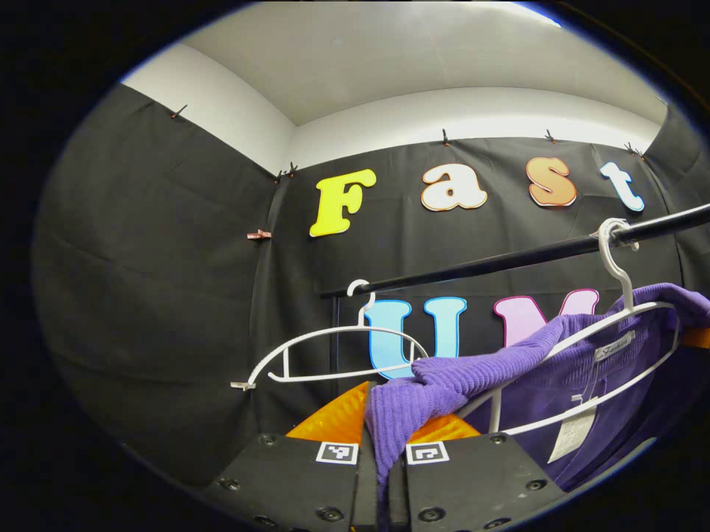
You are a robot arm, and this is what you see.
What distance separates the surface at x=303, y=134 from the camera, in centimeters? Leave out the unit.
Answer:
163.4
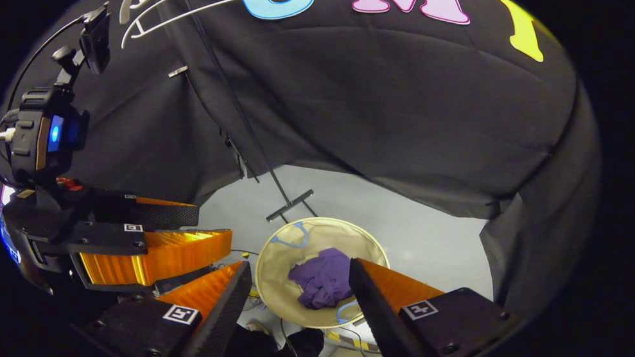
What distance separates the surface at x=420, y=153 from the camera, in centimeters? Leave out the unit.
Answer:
73.1
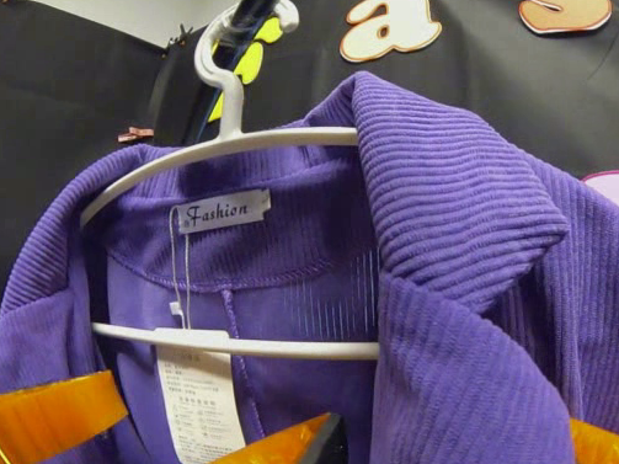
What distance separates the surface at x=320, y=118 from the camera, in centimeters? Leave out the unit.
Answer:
16.1
